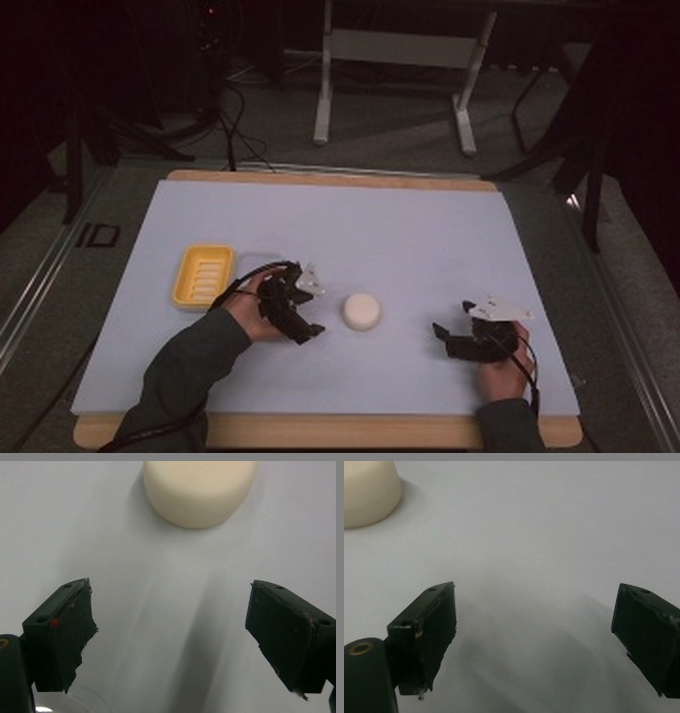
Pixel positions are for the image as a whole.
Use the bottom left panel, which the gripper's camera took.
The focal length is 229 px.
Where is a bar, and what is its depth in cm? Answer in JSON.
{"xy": [200, 488], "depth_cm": 11.8}
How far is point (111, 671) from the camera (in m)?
0.135
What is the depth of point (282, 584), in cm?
13.9
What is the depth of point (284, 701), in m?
0.123
